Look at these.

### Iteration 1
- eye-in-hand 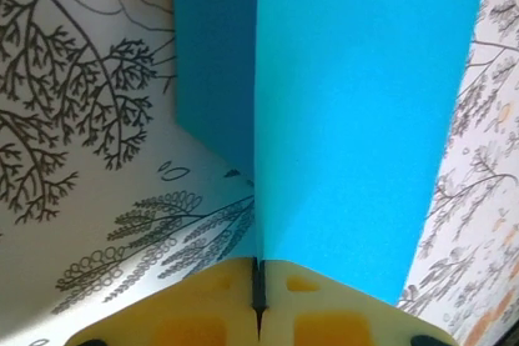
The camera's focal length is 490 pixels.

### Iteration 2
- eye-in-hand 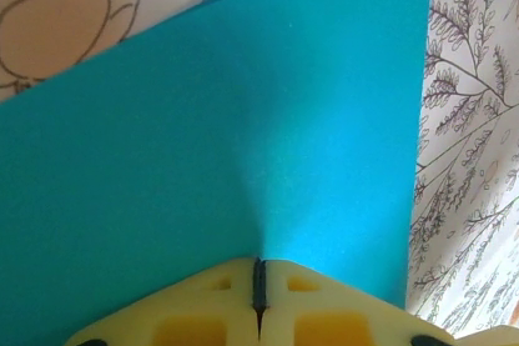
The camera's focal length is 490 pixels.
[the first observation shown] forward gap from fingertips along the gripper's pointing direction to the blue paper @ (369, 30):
1.7 inches
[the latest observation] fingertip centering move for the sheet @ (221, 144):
left: 0.2 inches; up: 1.3 inches
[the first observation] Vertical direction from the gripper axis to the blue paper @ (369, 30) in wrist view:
up
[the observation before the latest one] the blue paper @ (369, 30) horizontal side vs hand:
right
